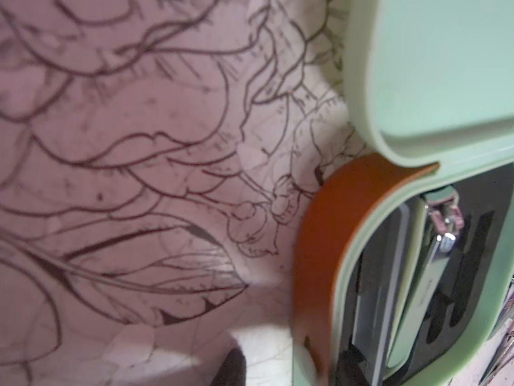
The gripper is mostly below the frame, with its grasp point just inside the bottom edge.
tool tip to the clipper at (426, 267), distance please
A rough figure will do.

5 centimeters

